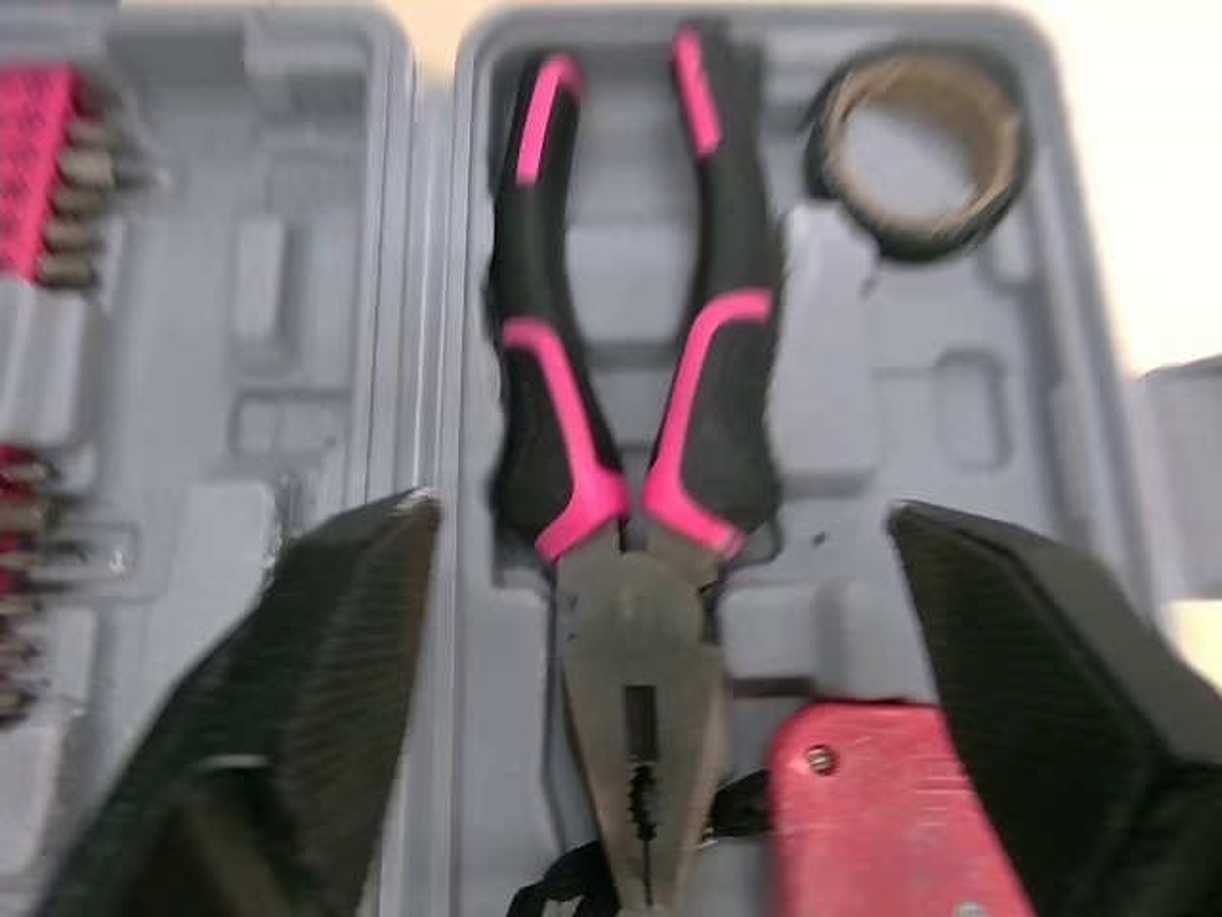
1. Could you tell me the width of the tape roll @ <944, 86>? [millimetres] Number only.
44
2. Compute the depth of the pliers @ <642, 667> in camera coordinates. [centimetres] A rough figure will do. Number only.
12
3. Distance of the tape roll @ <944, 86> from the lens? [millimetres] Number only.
149
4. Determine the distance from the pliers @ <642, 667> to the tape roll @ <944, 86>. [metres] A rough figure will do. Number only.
0.13
